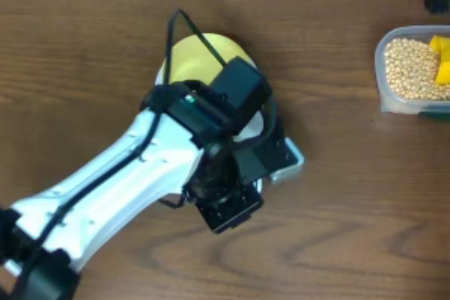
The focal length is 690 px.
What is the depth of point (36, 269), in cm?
44.1
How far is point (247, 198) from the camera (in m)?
0.74
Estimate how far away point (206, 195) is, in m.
0.73
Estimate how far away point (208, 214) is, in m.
0.75
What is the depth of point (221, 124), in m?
0.60
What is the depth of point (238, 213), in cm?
73.4
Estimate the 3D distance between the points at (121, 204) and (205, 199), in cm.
24.2
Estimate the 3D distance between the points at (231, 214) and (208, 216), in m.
0.03
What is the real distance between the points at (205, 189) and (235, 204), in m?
0.05
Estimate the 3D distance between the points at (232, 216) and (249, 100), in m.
0.13
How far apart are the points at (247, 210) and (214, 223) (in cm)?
3.9
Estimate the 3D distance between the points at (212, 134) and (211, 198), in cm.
15.9
